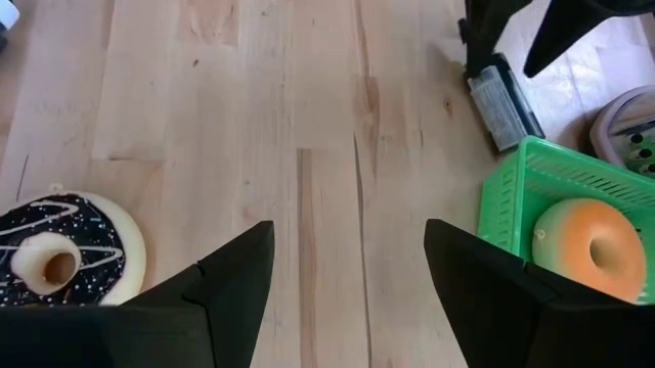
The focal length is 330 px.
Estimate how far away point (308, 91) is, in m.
0.254
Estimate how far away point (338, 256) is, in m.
0.226
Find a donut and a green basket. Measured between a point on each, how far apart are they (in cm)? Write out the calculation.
Donut: pixel (587, 246), depth ~ 23.3 cm
Green basket: pixel (547, 174), depth ~ 23.8 cm
Offset in the image plane ~ 5.8 cm
Depth offset = 23.8 - 23.3 = 0.5 cm
Straight-line distance = sqrt(offset in the image plane**2 + depth offset**2) = sqrt(5.8**2 + 0.5**2) = 5.8 cm
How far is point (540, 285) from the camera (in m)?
0.063
